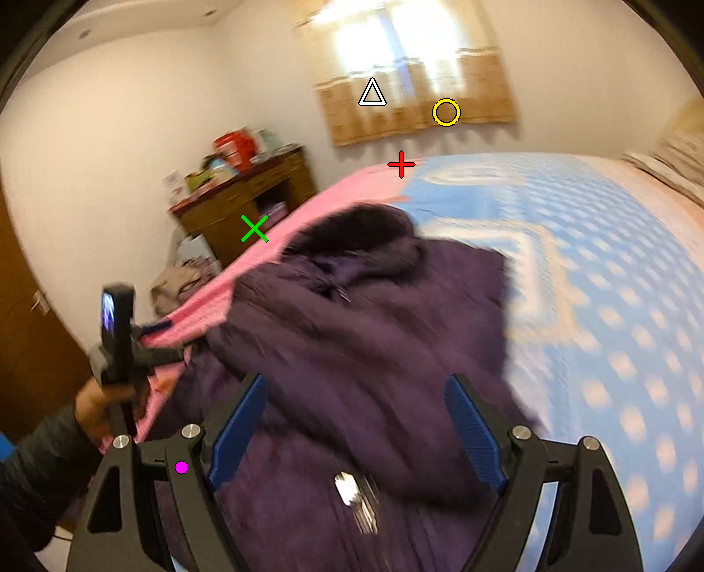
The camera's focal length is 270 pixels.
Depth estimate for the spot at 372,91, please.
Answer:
approximately 1.56 meters
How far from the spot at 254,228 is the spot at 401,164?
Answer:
approximately 1.15 meters
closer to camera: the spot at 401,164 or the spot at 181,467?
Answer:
the spot at 181,467
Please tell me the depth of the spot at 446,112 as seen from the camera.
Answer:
approximately 1.49 meters
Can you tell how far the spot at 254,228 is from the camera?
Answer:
approximately 1.76 meters
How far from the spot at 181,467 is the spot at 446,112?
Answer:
approximately 2.13 meters
